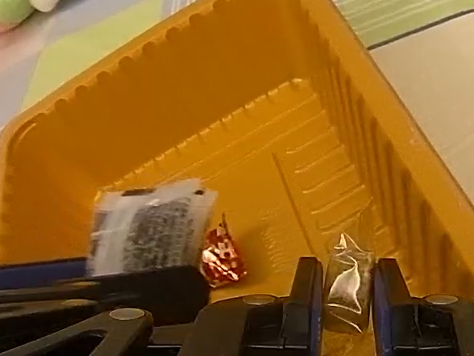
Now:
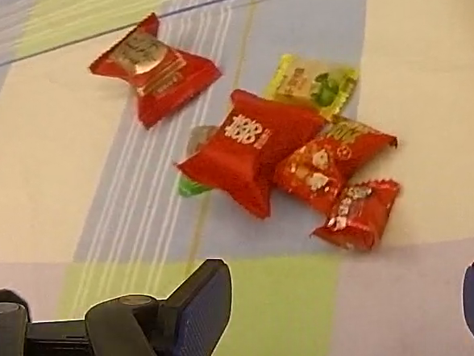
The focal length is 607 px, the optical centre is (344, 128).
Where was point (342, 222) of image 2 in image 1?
out of view
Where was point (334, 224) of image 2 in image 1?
out of view
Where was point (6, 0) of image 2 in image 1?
out of view
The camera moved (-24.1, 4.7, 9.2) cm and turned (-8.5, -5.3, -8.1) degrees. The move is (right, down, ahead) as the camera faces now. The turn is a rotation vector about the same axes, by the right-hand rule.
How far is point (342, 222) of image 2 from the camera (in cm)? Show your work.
In image 1: out of view, so can't triangulate
Estimated depth ≈ 22.5 cm
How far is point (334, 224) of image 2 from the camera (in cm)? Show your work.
In image 1: out of view, so can't triangulate
Estimated depth ≈ 22.7 cm
